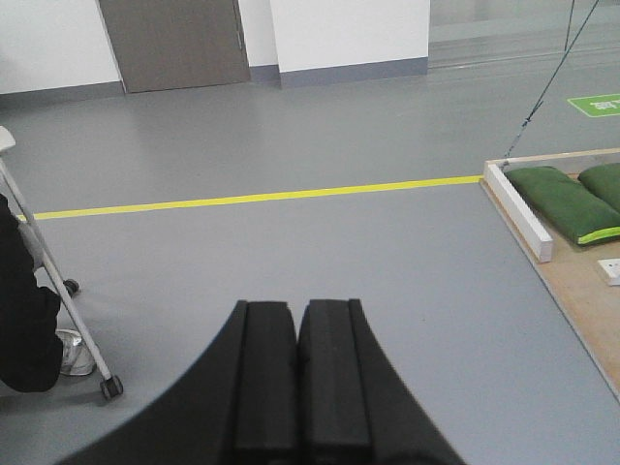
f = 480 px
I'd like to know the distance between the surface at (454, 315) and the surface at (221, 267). It comes to 76 cm.
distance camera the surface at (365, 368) The depth is 10 cm.
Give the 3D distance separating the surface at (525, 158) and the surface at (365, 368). Around 192 cm, point to point.
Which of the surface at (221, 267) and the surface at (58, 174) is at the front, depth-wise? That would be the surface at (221, 267).
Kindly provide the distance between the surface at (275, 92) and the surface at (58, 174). Looks like 141 cm.
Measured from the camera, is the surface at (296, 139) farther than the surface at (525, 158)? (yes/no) yes
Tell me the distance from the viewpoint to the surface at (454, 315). I'd say 131 cm.
